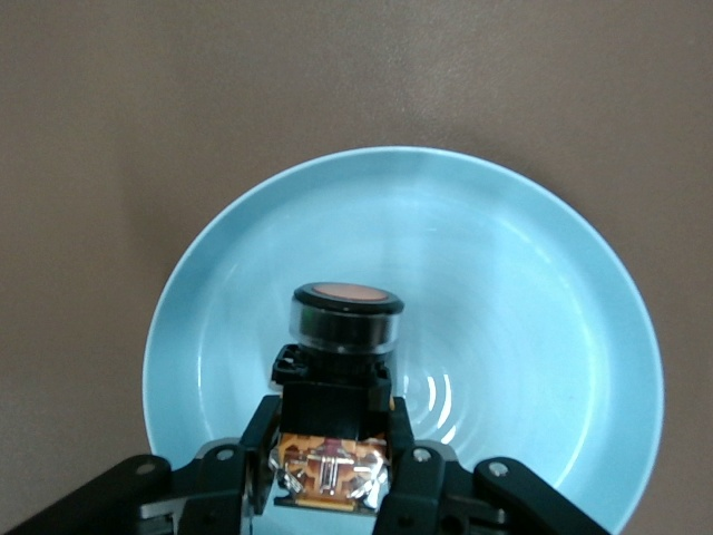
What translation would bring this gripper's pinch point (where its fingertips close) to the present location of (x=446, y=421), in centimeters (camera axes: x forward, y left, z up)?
(0.8, -4.5, 0.2)

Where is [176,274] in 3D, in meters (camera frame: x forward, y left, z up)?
(0.150, 0.064, -0.001)

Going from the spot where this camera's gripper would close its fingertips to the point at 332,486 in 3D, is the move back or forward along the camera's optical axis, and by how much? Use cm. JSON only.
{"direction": "back", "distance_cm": 3.2}

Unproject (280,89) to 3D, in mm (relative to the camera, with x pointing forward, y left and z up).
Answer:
(160, 30, 68)

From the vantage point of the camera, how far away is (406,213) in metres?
0.159

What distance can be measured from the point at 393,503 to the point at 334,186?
0.103 meters

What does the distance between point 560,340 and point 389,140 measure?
0.324 ft

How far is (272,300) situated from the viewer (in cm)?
16.9

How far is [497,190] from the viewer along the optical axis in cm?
14.7

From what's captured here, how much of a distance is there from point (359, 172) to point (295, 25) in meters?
0.060

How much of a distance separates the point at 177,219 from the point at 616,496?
19.7 centimetres

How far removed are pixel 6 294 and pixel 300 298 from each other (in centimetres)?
13.7

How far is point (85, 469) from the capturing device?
0.628ft

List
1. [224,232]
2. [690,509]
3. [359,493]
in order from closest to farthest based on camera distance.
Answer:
[359,493]
[224,232]
[690,509]

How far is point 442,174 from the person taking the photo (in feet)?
0.488

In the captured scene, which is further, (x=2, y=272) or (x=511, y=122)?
(x=2, y=272)

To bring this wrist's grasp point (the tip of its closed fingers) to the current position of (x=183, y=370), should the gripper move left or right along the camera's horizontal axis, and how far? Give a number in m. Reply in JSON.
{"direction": "left", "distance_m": 0.059}

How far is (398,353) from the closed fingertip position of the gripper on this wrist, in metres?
0.040

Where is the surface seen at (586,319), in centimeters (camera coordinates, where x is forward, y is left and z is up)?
(15.8, -8.3, -1.7)

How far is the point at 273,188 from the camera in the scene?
14.8 cm

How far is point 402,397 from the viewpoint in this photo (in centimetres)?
17.4

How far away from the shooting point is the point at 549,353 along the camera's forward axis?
16.4cm

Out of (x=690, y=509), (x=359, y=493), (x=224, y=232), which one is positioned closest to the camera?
(x=359, y=493)

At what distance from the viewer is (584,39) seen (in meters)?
0.150

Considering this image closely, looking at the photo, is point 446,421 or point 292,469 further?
point 446,421

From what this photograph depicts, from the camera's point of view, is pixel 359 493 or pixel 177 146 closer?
pixel 359 493

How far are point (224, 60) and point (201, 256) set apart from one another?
74 mm
